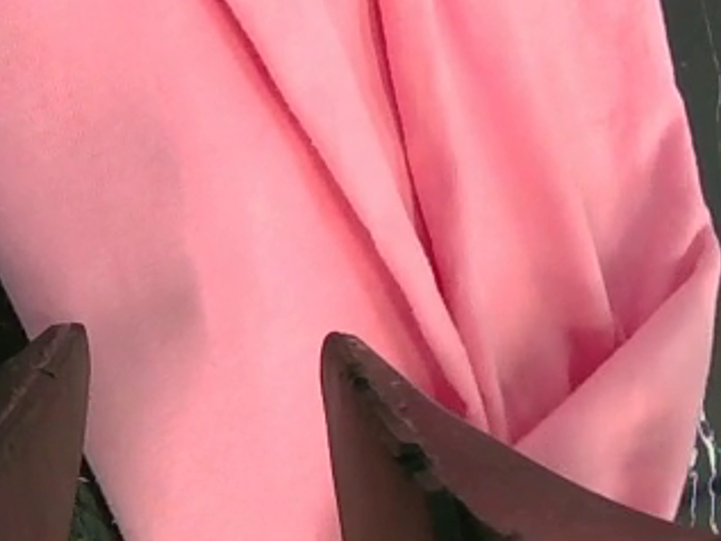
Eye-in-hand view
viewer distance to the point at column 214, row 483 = 179 millimetres
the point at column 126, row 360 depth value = 163 millimetres
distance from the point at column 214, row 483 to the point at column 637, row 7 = 185 millimetres
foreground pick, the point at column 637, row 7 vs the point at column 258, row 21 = the point at column 258, row 21
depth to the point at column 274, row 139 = 183 millimetres
